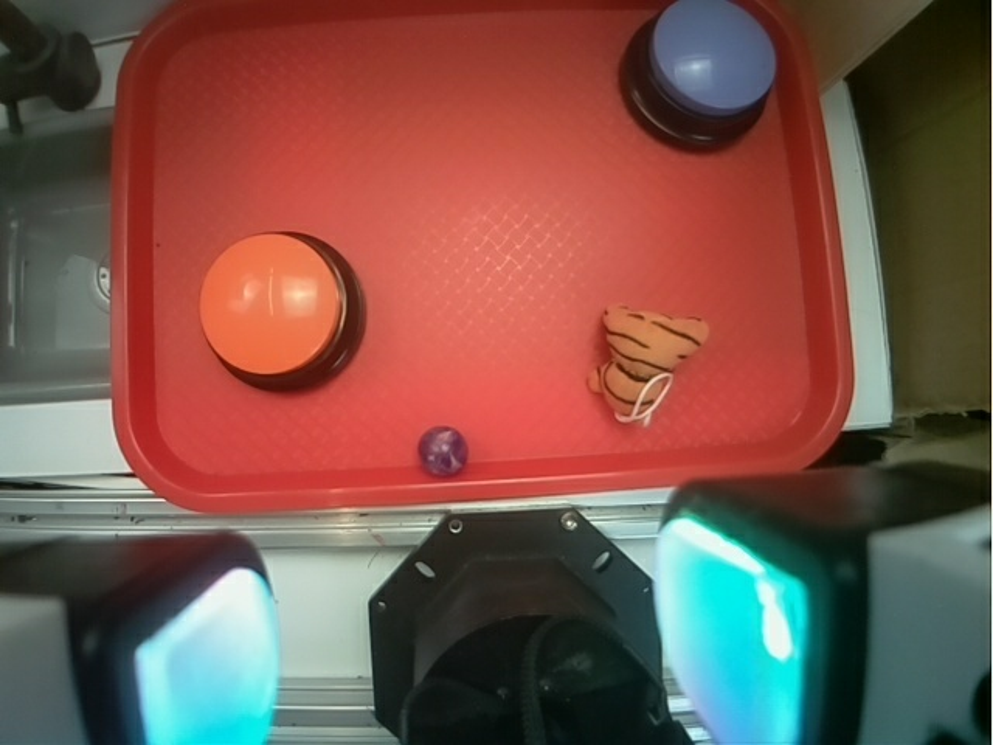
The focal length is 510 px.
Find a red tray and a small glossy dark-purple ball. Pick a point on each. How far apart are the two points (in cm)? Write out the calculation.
Red tray: at (467, 187), depth ≈ 28.4 cm
Small glossy dark-purple ball: at (442, 450), depth ≈ 26.2 cm
Offset in the image plane ≈ 14.5 cm
Depth offset = 28.4 − 26.2 = 2.2 cm
Straight-line distance = √(offset in the image plane² + depth offset²) = √(14.5² + 2.2²) = 14.7 cm
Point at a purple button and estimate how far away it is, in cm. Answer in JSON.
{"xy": [709, 65], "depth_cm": 25.9}
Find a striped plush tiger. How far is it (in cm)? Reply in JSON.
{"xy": [644, 357], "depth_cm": 25.0}
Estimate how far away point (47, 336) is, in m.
0.282
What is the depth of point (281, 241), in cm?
24.5
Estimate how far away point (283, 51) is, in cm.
28.7
